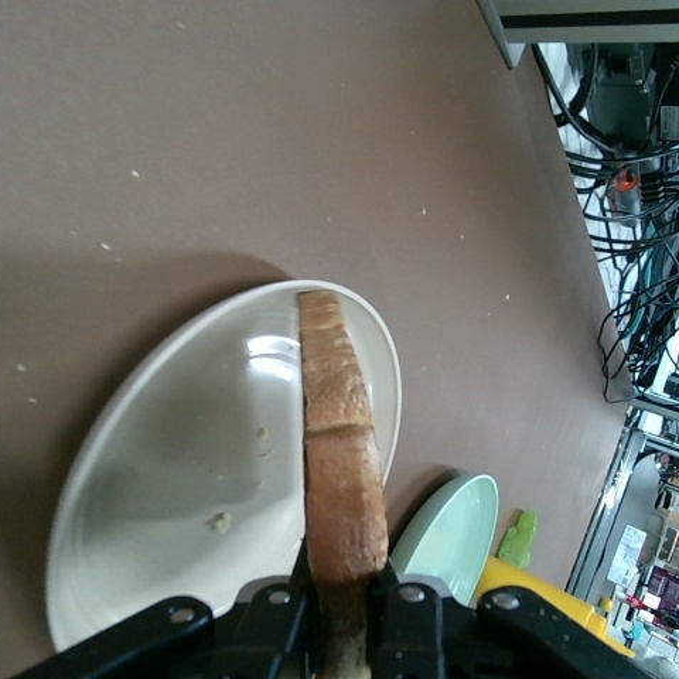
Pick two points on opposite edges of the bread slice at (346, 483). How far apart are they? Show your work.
Physical size ≈ 1.7 cm
Edge pixels: (305, 485), (381, 483)
Size in the image = sqrt((381 - 305)^2 + (485 - 483)^2) = 76 px
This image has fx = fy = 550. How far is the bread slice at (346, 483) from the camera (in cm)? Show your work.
Distance = focal length * physical size / size in the image = 550 * 1.7 / 76 = 12.3 cm
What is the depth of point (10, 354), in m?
0.17
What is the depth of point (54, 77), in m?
0.16
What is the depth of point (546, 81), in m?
0.42
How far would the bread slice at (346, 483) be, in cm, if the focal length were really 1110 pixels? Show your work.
Distance = focal length * physical size / size in the image = 1110 * 1.7 / 76 = 24.8 cm
